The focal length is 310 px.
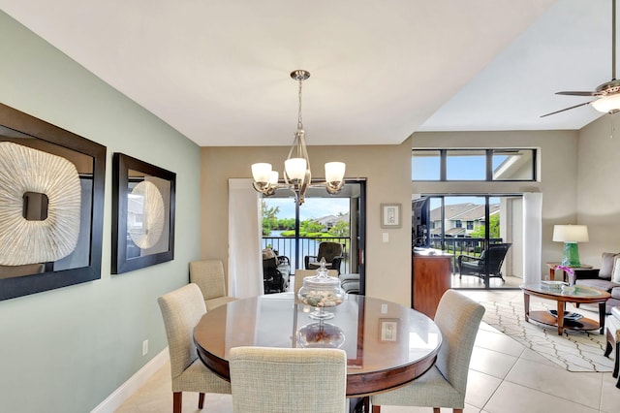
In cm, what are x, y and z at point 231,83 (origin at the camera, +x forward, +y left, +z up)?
(227, 57, 88)

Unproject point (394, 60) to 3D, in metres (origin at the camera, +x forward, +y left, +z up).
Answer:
(1.92, -0.52, 0.89)

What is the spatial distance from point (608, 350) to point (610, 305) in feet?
4.46

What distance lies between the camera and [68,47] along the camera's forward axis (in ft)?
5.82

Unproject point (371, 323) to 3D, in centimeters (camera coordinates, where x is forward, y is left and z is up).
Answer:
(192, -38, -71)

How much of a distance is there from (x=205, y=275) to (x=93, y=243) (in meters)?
1.75

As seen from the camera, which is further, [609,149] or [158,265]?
[609,149]

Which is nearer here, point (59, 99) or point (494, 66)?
point (59, 99)

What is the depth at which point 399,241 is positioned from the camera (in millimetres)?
4082

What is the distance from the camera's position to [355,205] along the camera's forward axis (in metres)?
6.43

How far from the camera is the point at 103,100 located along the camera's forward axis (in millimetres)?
2215

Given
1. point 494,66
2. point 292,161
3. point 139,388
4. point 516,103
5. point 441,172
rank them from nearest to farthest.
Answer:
point 292,161 → point 139,388 → point 494,66 → point 516,103 → point 441,172

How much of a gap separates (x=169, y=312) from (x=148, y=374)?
1363mm

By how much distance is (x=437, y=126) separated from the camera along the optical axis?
5.77 metres

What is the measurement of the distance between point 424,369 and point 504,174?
5735mm

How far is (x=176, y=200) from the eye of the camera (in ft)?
11.3

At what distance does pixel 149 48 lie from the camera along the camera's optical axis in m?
1.79

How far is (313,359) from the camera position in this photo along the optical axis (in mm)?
1050

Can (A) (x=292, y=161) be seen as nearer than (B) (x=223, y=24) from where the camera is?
No

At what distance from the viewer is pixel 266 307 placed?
2270mm

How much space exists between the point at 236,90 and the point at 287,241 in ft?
15.6

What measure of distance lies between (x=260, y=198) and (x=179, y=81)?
7.07 ft

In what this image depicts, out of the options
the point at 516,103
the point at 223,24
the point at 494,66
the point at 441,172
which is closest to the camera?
the point at 223,24
